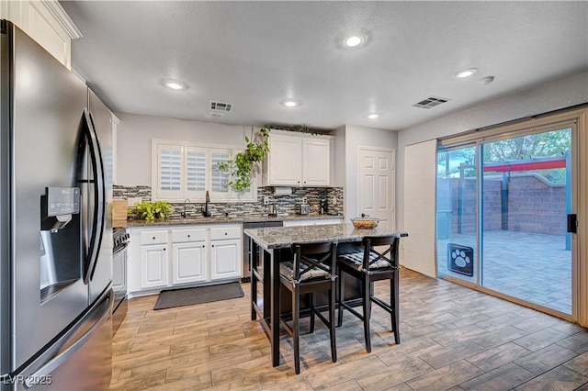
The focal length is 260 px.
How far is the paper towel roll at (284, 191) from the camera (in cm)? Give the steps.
Edge pixels: (274, 191), (292, 191)
Actual size ~ 31.7 cm
Size in pixels = 292 - 274 = 18 px
Distance from the camera = focal length * actual size / size in pixels = 260 * 31.7 / 18 = 457.9 cm
